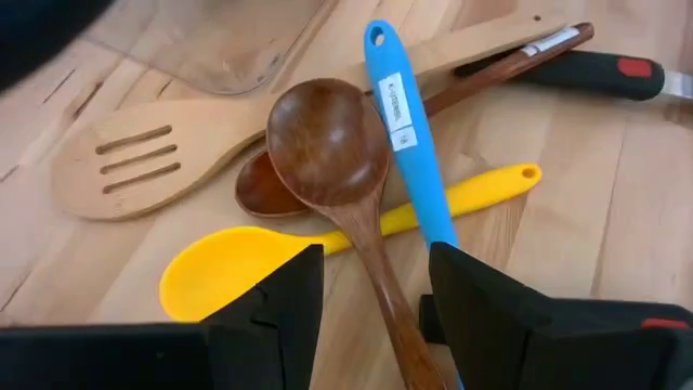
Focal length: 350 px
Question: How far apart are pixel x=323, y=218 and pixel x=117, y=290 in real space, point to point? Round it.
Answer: 11 cm

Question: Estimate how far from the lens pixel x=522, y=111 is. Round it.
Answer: 21 cm

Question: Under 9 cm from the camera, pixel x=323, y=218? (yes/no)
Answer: no

